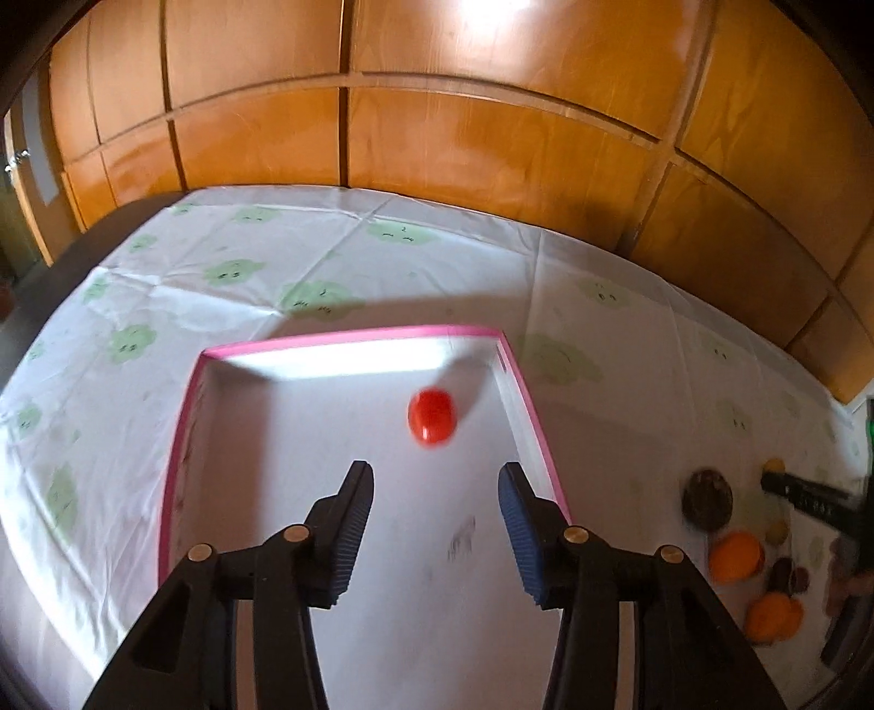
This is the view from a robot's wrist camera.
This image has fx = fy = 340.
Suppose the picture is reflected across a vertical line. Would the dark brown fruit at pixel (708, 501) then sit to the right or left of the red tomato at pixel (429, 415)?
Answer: left
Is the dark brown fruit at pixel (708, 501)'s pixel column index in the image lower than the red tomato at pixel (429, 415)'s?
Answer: no
